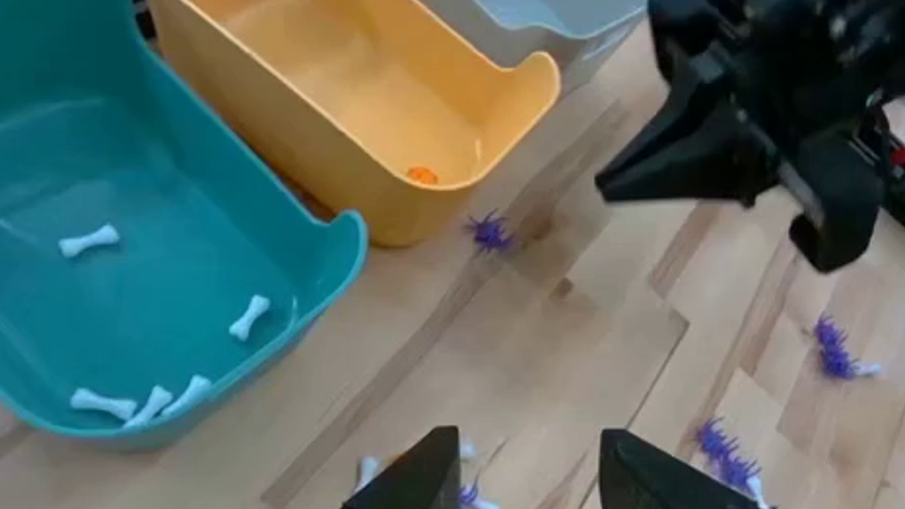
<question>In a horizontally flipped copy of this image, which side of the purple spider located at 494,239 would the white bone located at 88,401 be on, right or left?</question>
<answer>Right</answer>
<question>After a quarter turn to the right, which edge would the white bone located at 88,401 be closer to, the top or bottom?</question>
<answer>Top</answer>
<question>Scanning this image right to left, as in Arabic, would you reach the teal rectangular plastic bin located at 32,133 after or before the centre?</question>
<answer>After</answer>
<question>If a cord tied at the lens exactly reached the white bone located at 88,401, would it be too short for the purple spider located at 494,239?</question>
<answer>Yes</answer>
